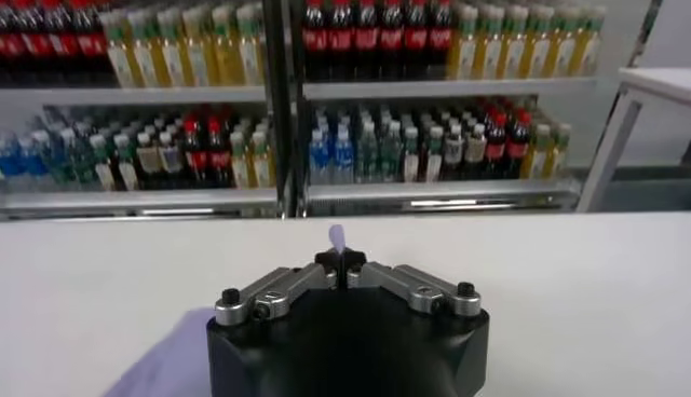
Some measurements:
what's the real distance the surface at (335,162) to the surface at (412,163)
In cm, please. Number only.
25.0
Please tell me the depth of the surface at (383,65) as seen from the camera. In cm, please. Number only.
104.7
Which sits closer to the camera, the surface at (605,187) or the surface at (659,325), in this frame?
surface at (659,325)
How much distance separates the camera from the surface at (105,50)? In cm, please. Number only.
98.1
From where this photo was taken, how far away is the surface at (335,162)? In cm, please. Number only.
115.0
